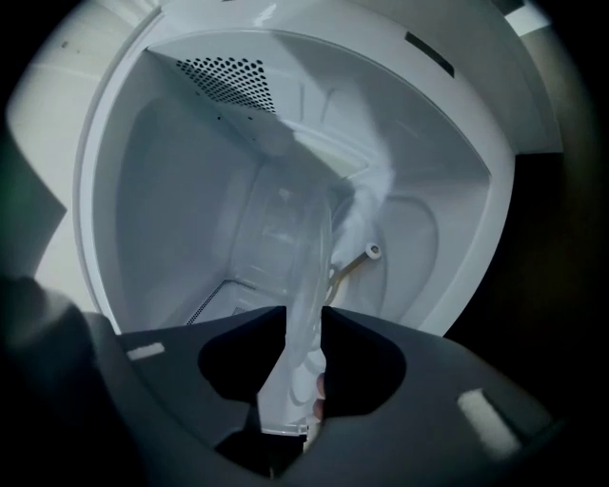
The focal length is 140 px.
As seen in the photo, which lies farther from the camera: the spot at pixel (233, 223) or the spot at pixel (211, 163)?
spot at pixel (233, 223)
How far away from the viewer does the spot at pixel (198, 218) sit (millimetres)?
179
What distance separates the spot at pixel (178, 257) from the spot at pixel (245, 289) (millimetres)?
191
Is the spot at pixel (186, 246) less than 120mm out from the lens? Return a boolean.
False
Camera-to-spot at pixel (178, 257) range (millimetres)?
159
